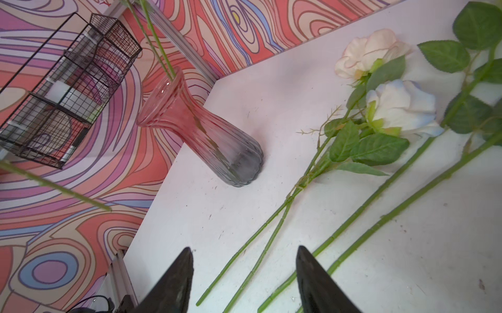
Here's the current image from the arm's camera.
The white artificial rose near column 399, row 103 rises 5.8 cm from the table.
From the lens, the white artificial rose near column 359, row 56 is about 27.0 cm away.
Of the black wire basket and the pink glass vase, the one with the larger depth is the black wire basket.
